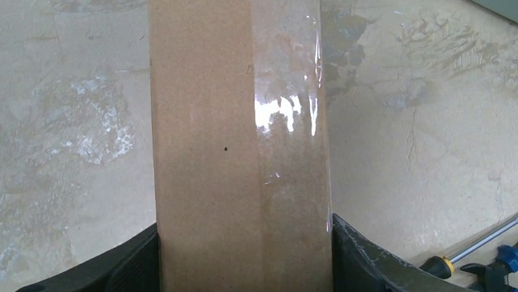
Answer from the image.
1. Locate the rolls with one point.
I can't spot any rolls.
2. Can the camera see the glossy tape right now? True or false?
True
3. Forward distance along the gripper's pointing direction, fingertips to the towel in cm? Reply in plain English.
I can't spot any towel.
4. State the lateral offset of the screwdriver located at 440,266 with respect to the gripper tips. Give it in cm. Reply in plain English.
Probably 15.4 centimeters right.
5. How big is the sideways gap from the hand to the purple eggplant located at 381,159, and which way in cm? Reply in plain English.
There isn't a purple eggplant in this view.
